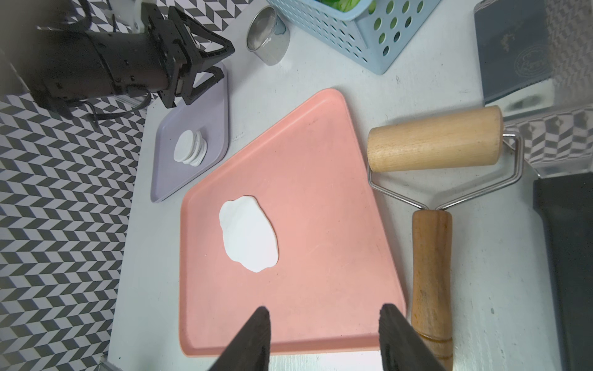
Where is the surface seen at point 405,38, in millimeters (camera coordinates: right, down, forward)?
(98, -144, 207)

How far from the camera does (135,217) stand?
1.897ft

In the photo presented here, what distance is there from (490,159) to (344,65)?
0.19 meters

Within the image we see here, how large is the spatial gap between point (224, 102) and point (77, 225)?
0.54 meters

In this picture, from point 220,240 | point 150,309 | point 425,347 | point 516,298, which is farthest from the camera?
point 150,309

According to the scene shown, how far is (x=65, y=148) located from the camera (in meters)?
0.56

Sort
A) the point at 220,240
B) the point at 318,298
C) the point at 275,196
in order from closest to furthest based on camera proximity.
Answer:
1. the point at 318,298
2. the point at 275,196
3. the point at 220,240

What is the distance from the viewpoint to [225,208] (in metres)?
0.35

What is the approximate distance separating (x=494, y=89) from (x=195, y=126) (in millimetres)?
507

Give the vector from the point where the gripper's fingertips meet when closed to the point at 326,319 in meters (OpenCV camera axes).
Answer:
(0.016, 0.075, 0.125)

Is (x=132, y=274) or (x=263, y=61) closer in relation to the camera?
(x=263, y=61)

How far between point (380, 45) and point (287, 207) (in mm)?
191

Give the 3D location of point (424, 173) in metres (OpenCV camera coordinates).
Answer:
(0.107, -0.016, 0.189)

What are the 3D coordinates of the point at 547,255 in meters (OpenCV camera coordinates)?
(0.159, 0.039, 0.137)

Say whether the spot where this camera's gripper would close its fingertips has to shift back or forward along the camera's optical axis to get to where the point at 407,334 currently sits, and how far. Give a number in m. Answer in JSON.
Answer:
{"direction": "back", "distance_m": 0.024}

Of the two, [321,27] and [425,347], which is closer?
[425,347]

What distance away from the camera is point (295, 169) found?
27.6cm

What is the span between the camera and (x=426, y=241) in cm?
15.5

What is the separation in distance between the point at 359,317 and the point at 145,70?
35.1cm

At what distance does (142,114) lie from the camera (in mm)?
721

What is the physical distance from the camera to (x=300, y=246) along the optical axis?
9.90 inches

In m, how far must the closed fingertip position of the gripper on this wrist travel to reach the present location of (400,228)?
0.13

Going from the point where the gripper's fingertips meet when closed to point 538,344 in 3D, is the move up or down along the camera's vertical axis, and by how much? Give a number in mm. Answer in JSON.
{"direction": "down", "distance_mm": 42}

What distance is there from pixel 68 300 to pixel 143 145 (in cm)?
42.0

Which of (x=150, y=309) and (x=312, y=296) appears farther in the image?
(x=150, y=309)

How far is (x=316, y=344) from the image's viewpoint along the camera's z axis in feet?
0.70

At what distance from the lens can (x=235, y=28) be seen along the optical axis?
1.451 ft
